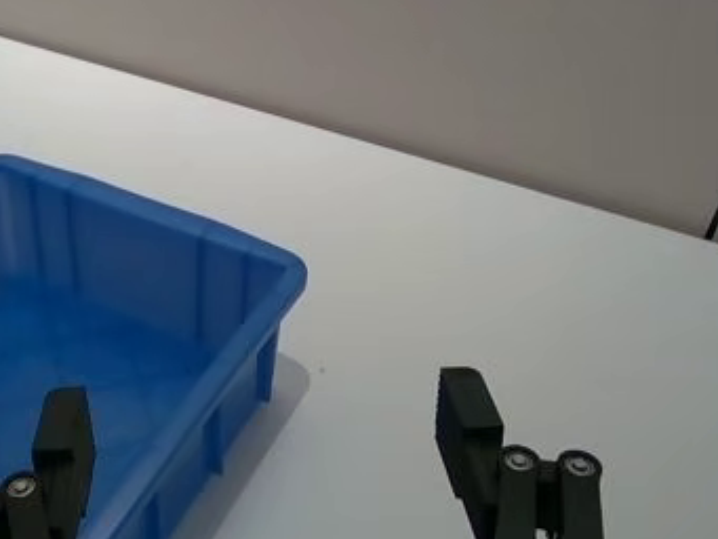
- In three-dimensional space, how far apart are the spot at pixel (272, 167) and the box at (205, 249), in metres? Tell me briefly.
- The distance is about 0.18 meters.
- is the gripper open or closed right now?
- it's open, with its two fingers spread apart.
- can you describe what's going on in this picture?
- a blue plastic bin sits on a plain white surface, with only part of it in view on the left. two black gripper fingers reach in from the bottom of the photo, and there's a greyish area beyond the edge of the surface. nothing is being held.
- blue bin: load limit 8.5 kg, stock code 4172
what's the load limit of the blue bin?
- the blue bin's load limit is 8.5 kg.
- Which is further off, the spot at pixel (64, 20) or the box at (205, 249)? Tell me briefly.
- The spot at pixel (64, 20) is further.
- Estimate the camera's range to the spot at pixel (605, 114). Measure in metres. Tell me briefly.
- I'd say 0.52 meters.
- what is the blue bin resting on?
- a white surface
